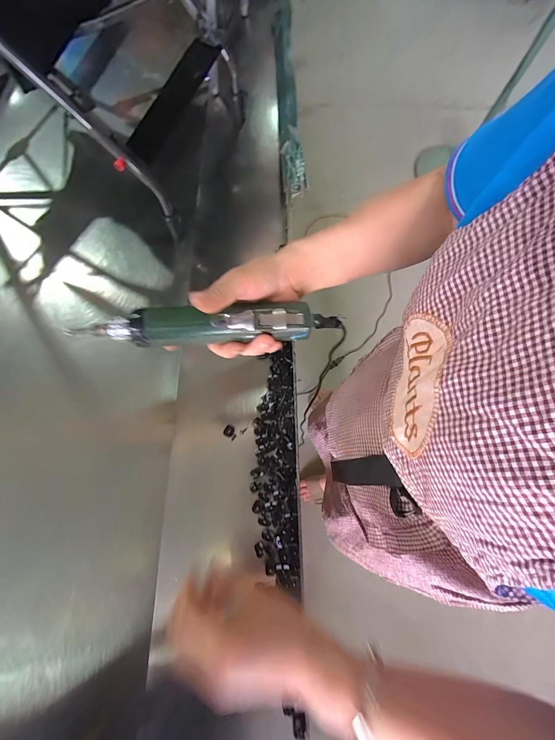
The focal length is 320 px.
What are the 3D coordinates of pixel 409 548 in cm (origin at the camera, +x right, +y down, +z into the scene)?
(13.4, 18.2, 32.2)

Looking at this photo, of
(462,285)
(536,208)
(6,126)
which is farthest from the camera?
(6,126)

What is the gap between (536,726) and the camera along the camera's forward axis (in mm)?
223

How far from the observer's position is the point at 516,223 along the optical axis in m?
0.195

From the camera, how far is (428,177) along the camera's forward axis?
1.079 feet

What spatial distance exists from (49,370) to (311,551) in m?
0.893

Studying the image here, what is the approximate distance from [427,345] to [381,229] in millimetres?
158

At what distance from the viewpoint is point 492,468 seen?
16.6 cm

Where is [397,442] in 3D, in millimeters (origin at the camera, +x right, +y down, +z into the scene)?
(101, 61, 267)

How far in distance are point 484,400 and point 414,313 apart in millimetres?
108

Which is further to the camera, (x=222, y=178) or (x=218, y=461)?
(x=222, y=178)

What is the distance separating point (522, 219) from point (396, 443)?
7.00 inches

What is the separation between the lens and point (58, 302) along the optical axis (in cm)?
60.2

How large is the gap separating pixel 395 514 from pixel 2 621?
55.2 centimetres

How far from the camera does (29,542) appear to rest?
528 millimetres

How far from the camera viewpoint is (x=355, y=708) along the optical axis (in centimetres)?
22.8

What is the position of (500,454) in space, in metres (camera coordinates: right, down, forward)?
(0.116, 0.044, 0.164)

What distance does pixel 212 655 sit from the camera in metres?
0.237

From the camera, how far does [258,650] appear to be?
245 mm

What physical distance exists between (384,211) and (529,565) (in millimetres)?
315

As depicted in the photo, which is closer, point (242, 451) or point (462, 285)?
point (462, 285)

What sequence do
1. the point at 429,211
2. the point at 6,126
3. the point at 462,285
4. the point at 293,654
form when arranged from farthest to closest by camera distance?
1. the point at 6,126
2. the point at 429,211
3. the point at 293,654
4. the point at 462,285

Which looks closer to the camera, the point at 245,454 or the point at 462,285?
the point at 462,285
